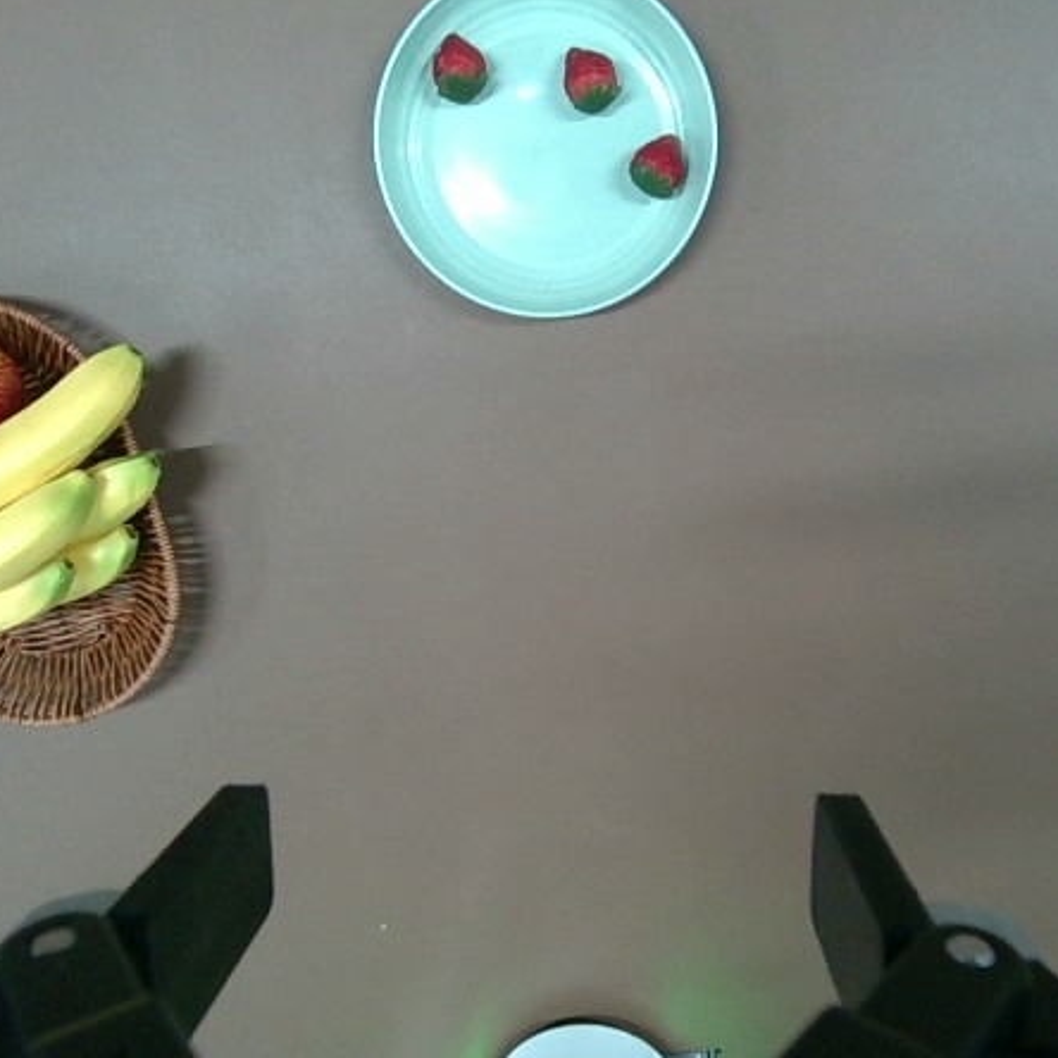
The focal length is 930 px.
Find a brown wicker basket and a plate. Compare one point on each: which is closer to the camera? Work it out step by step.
Brown wicker basket: at (65, 666), depth ~ 61.7 cm
Plate: at (511, 198), depth ~ 55.9 cm
Depths: 55.9 < 61.7
Closer: plate
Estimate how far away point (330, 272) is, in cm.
57.1
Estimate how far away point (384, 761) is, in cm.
64.4
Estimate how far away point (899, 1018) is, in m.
0.090
